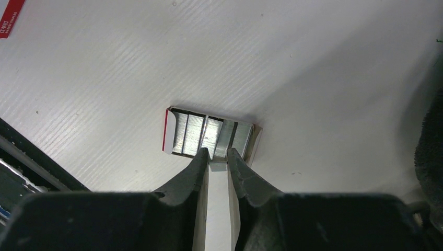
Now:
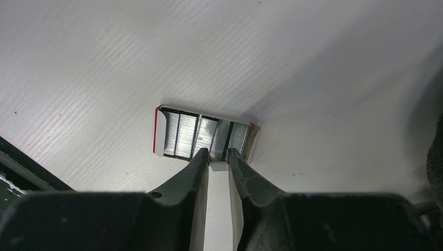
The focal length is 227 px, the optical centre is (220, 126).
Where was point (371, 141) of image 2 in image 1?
[365, 142]
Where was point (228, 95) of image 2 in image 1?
[233, 98]
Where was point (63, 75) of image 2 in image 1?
[83, 77]
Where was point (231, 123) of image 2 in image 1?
[235, 123]
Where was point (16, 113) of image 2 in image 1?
[37, 112]
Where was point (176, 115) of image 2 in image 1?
[185, 116]
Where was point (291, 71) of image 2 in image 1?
[290, 76]
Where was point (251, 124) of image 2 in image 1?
[254, 124]
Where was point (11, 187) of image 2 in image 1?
[26, 183]
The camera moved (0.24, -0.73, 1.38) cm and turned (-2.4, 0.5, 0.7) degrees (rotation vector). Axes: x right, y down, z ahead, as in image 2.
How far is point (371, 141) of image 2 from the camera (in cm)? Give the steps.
Match in image 1: (365, 142)
Lens distortion: small
Corrected for the turn = (365, 142) rotated by (2.4, -0.5, -0.7) degrees = (362, 131)
Disparity in y = 131 - 141 = -10 px
Pixels from centre = 131 - 126 = 5 px
Depth = (focal length × move down - pixels from centre × move ahead) / disparity = (227 × (-0.73) - 5 × 1.38) / (-10) = (-165.71 - 6.9) / (-10) = -172.61 / (-10) = 17.3 cm
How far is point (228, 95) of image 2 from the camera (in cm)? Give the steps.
Match in image 1: (233, 98)
Lens distortion: small
Corrected for the turn = (233, 98) rotated by (2.4, -0.5, -0.7) degrees = (231, 88)
Disparity in y = 88 - 95 = -7 px, too small to triangulate
Depth by eye ≈ 16.0 cm
